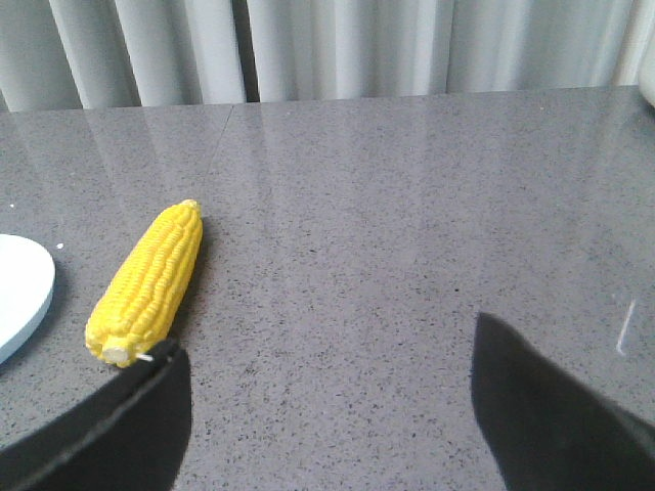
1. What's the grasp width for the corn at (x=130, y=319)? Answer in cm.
About 4.8 centimeters, judging by the image.
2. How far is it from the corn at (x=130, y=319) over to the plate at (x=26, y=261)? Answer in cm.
I'd say 16.4 centimeters.
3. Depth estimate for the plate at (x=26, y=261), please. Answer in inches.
It's roughly 16.5 inches from the lens.
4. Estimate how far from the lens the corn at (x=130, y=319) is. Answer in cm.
About 31.8 centimeters.
